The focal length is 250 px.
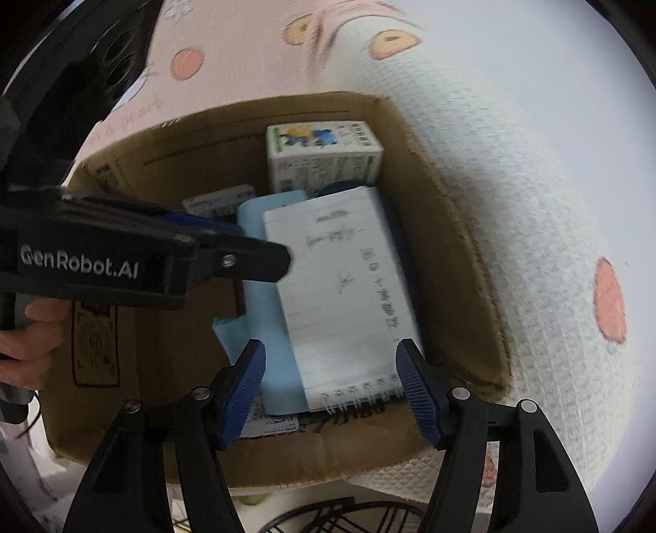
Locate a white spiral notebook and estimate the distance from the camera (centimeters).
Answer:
(345, 295), 15.2 centimeters

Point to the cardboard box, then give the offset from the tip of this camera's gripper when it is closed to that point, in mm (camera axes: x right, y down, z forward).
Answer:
[451,230], offset (77, -65, 16)

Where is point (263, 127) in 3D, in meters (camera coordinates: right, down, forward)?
(-0.052, -0.118, 0.171)

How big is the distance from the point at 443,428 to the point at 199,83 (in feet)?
1.833

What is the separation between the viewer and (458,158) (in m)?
0.139

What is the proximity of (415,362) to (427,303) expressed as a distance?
91mm

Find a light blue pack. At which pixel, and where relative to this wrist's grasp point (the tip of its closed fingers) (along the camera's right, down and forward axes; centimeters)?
[263,312], offset (-4.3, -1.3, 2.6)

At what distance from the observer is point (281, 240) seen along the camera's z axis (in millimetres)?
164

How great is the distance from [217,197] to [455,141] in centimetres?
21.2

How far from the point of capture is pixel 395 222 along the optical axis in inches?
7.63

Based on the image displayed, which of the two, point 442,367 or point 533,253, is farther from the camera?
point 442,367

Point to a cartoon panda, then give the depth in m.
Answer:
(324, 154), 0.176 m

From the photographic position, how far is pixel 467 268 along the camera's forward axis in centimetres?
13.7

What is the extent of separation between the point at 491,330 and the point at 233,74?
0.521 metres

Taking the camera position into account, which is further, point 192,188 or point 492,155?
point 192,188

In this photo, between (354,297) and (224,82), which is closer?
(354,297)

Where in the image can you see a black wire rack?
(328, 517)

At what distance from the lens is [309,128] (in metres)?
0.183

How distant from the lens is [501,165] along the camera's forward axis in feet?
0.377

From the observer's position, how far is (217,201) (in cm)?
22.5

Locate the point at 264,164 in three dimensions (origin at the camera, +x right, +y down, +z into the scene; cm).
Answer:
(-5.5, -9.6, 19.7)

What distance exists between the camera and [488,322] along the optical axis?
12.1 cm
